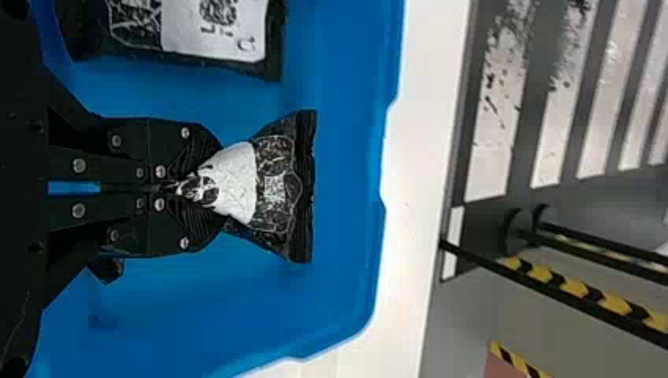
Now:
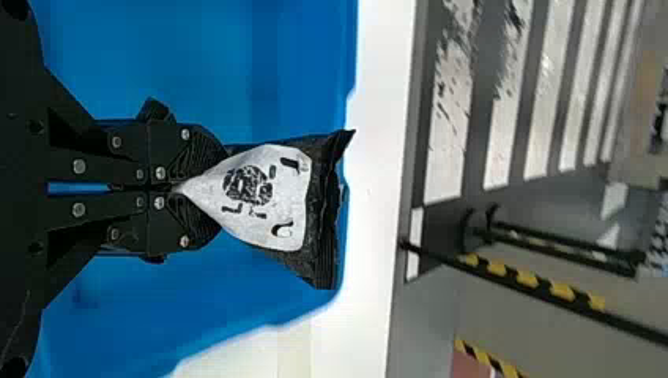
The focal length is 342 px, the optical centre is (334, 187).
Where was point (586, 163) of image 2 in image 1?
[653, 161]
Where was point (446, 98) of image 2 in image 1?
[495, 90]
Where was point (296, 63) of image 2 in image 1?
[333, 68]
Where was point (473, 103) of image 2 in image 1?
[525, 95]
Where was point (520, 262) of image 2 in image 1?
[568, 269]
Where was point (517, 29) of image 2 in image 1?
[581, 12]
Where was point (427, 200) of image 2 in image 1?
[469, 198]
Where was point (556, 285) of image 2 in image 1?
[609, 298]
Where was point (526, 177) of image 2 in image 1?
[581, 175]
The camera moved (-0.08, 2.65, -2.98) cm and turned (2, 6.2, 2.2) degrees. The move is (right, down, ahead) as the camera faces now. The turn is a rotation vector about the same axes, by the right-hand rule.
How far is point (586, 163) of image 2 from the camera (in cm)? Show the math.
Match in image 1: (653, 161)
Lens distortion: small
Corrected for the turn = (653, 161) rotated by (-2, -6.2, -2.2) degrees = (588, 164)
Disparity in x = 588 - 586 = 2 px, too small to triangulate
Depth ~ 421.9 cm
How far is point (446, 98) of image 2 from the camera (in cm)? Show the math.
Match in image 1: (495, 90)
Lens distortion: small
Corrected for the turn = (495, 90) rotated by (-2, -6.2, -2.2) degrees = (447, 102)
Disparity in y = 102 - 98 = 4 px, too small to triangulate
Depth ~ 188.8 cm
